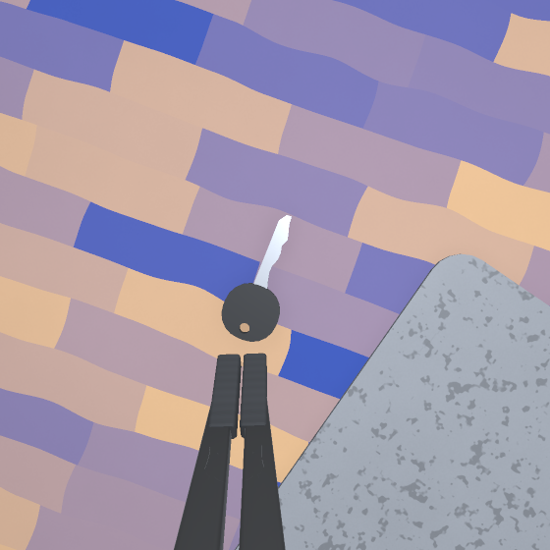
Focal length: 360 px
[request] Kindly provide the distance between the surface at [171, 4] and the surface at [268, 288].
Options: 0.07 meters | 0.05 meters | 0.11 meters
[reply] 0.11 meters
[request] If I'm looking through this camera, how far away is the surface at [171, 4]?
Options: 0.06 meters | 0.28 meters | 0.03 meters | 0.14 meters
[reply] 0.14 meters
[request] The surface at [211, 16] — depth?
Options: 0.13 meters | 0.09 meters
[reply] 0.13 meters
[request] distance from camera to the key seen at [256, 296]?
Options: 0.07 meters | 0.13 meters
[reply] 0.13 meters
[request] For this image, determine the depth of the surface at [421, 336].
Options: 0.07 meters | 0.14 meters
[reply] 0.14 meters
